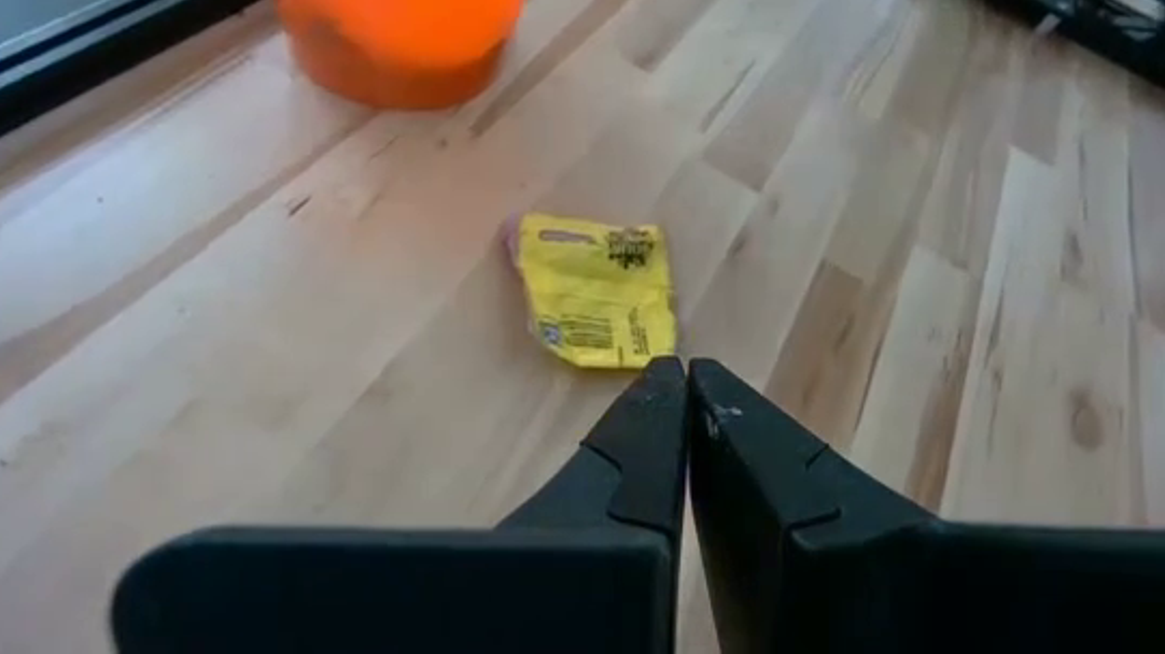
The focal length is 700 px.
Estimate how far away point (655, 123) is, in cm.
38.8
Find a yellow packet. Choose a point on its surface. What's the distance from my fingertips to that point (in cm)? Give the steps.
Where the fingertips would meet: pixel (691, 394), depth ≈ 11.0 cm
Yellow packet: pixel (595, 265), depth ≈ 30.7 cm
Ahead = object depth − fingertip depth = 30.7 − 11.0 = 19.7 cm
Right of the fingertips ≈ -2.4 cm
Down from the fingertips ≈ -2.2 cm
Straight-line distance = √(ahead² + right² + down²) = √(19.7² + (-2.4)² + (-2.2)²) = 20.0 cm
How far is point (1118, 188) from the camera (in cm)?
47.8
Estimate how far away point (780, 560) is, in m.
0.063
